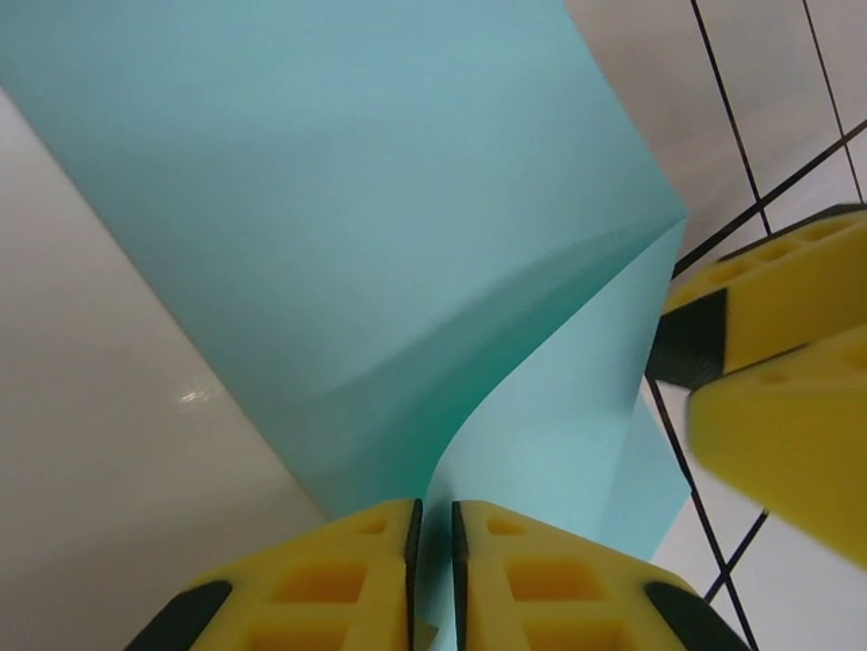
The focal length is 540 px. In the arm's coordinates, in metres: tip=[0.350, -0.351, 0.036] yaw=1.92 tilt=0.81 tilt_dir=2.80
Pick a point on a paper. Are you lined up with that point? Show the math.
Paper: pixel (401, 213)
Where the gripper would land, going straight down: (422, 518)
Offset right in the image ≈ 0.005 m (measured parallel to the ground, though from here the point appears left of the landing spot)
Offset up in the image ≈ 0.064 m
Image right, in the arm's axes = (cos(yaw), sin(yaw)) = (cos(1.92), sin(1.92)) = (-0.342, 0.940)
Image up, in the arm's axes = (-sin(yaw), cos(yaw)) = (-0.940, -0.342)
Move = offset right × image right + offset up × image up = 0.005 × (-0.342, 0.940) + 0.064 × (-0.940, -0.342) = (-0.062, -0.017) m
New position = tip + move = (0.350, -0.351) + (-0.062, -0.017) = (0.288, -0.368) m
Distance to move = √((-0.062)² + (-0.017)²) = 0.064 m
Lined up (within 0.02 m)? 0.064 ≥ 0.02, so no
